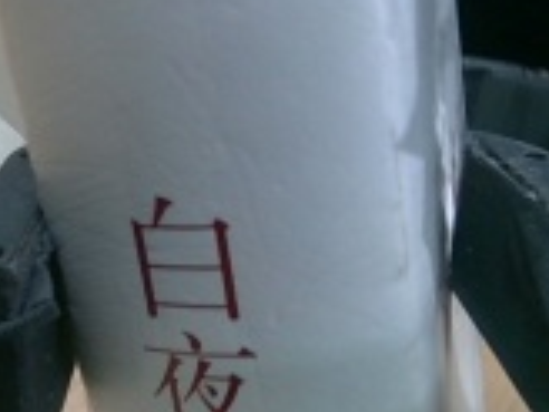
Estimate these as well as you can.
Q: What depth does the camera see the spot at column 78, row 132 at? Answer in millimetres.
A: Maybe 75mm.
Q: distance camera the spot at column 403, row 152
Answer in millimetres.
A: 79mm from the camera.
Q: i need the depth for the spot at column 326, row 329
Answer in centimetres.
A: Depth: 8.0cm.
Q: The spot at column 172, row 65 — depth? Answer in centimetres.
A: Somewhere near 7.0cm.
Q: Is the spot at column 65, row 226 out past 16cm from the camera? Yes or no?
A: no
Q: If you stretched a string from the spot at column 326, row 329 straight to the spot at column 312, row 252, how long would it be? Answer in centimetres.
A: Somewhere around 0.9cm.
